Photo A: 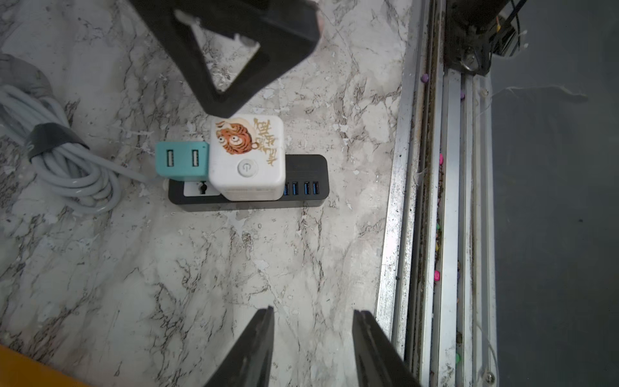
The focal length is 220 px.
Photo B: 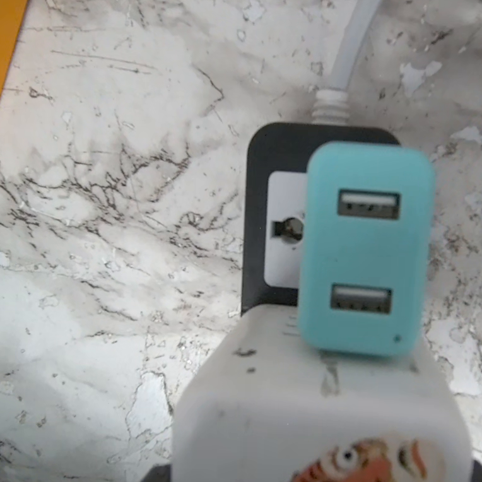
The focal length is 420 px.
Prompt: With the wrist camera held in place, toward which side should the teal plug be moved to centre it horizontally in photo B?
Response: left

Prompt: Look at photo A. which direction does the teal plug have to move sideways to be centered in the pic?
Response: right

